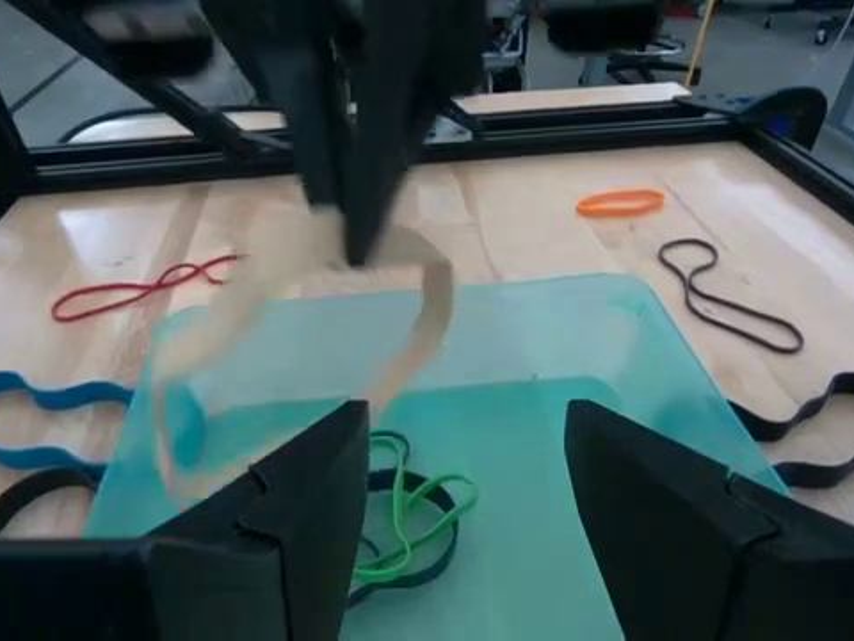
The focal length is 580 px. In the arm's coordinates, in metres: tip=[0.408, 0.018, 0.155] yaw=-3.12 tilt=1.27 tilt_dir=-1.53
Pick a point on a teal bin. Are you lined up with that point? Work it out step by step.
Teal bin: at (559, 339)
Going straight down, the gripper lands: below the picture
Offset right in the picture ≈ 0.066 m
Offset up in the picture ≈ 0.178 m
Picture right, in the arm's axes = (cos(yaw), sin(yaw)) = (cos(-3.12), sin(-3.12)) = (-1.000, -0.022)
Picture up, in the arm's axes = (-sin(yaw), cos(yaw)) = (0.022, -1.000)
Move = offset right · picture right + offset up · picture up = 0.066 · (-1.000, -0.022) + 0.178 · (0.022, -1.000) = (-0.062, -0.179) m
Target = tip + move = (0.408, 0.018) + (-0.062, -0.179) = (0.346, -0.161) m
Distance to move = √((-0.062)² + (-0.179)²) = 0.189 m
Lined up (within 0.02 m)? 0.189 ≥ 0.02, so no
